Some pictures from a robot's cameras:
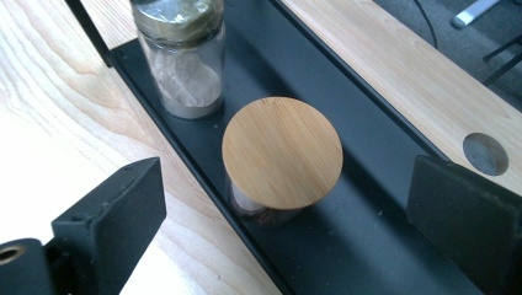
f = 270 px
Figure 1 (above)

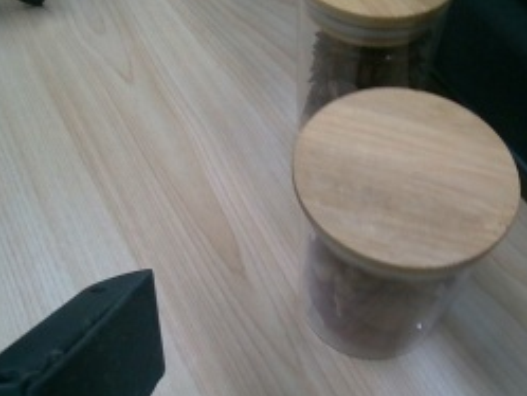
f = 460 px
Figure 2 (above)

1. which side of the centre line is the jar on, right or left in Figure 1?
Left.
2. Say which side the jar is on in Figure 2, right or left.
Right.
